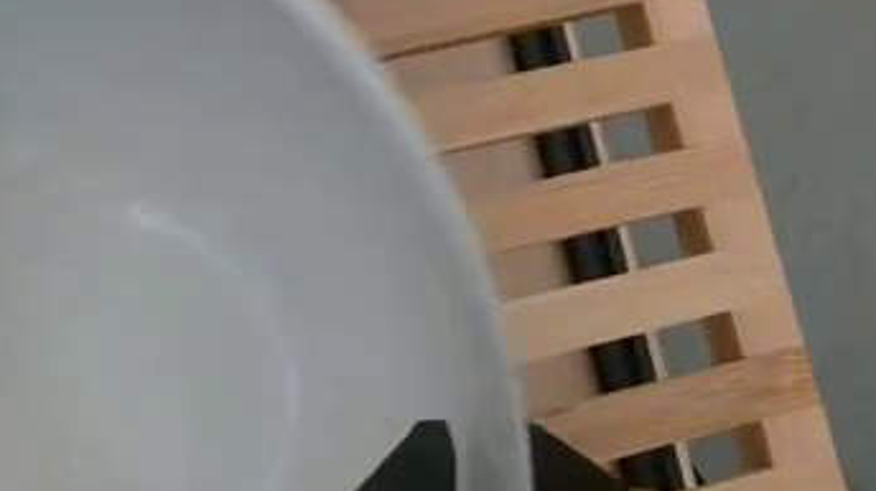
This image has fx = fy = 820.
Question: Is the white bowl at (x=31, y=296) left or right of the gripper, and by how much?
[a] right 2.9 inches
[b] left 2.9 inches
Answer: b

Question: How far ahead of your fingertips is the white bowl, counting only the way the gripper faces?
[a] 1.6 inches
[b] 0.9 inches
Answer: a

